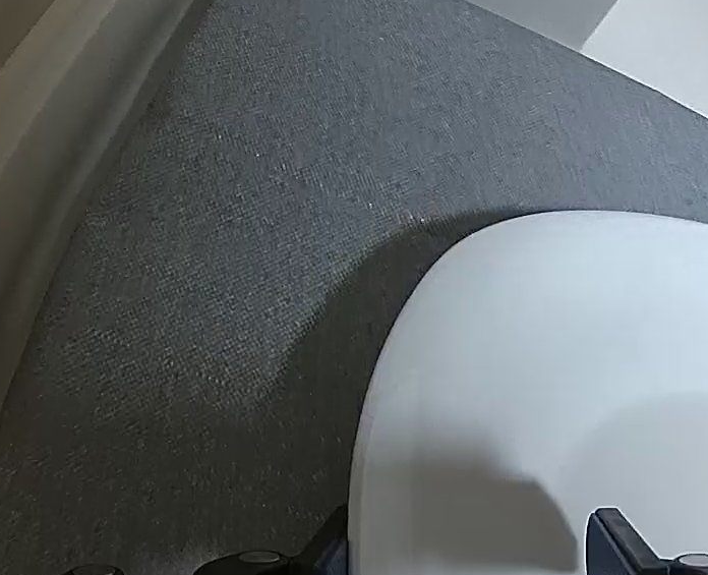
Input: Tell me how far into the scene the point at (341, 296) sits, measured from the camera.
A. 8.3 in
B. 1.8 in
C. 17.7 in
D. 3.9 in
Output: A
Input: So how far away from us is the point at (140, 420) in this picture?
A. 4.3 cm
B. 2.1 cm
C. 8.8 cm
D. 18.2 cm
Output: D
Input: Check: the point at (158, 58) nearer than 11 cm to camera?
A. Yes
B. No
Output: B
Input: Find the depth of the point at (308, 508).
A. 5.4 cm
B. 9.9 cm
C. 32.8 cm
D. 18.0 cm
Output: D
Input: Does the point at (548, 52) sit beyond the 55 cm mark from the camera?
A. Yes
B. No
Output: B
